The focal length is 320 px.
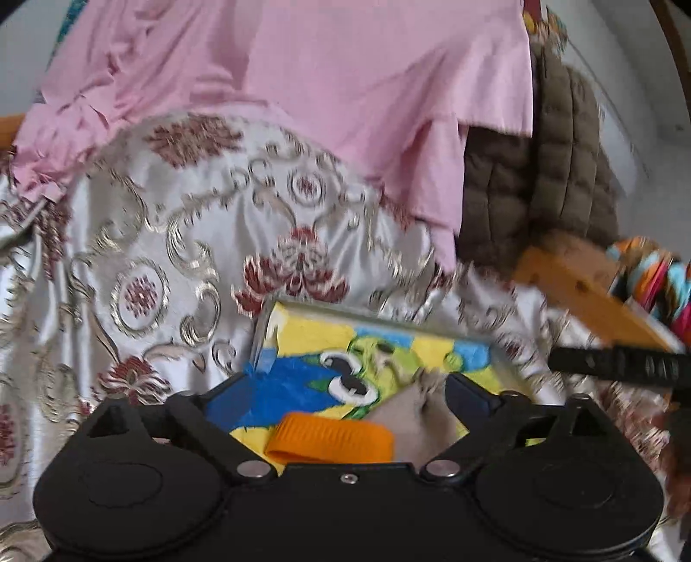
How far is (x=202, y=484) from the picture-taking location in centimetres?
5.1

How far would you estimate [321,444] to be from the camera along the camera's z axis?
0.732 feet

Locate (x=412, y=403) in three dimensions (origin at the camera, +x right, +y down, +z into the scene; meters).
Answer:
(0.064, 0.108, 0.313)

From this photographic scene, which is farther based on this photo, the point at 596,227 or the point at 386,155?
the point at 386,155

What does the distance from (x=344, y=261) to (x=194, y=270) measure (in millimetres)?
209

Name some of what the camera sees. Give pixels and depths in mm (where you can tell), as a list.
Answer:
- tray (388, 326): 454 mm
- colourful cloth (661, 281)
- orange ribbon strap (333, 437): 228 mm
- pouch (410, 419): 297 mm

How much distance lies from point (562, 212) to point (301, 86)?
68.1 centimetres

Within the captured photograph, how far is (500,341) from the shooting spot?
0.486 m

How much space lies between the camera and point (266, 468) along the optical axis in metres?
0.061

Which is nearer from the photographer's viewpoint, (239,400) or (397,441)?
(239,400)

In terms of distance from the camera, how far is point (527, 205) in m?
0.628

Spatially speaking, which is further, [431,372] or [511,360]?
[511,360]

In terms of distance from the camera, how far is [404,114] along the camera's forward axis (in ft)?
2.478

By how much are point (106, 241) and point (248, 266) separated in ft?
0.595

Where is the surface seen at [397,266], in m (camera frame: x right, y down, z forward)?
(0.076, -0.049, 0.505)

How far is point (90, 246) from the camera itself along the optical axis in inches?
10.47

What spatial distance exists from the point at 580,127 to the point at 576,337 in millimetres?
475

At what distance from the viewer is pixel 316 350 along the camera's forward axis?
0.384 metres
